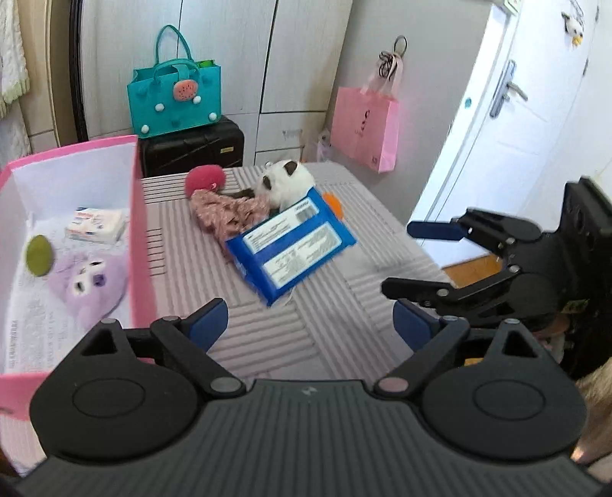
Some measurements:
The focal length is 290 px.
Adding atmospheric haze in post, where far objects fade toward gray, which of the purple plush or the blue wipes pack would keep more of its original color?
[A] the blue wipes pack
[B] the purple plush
[B]
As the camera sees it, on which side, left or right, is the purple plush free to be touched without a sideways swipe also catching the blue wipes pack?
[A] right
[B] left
[B]
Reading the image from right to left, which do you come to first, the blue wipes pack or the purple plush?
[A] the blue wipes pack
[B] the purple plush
[A]
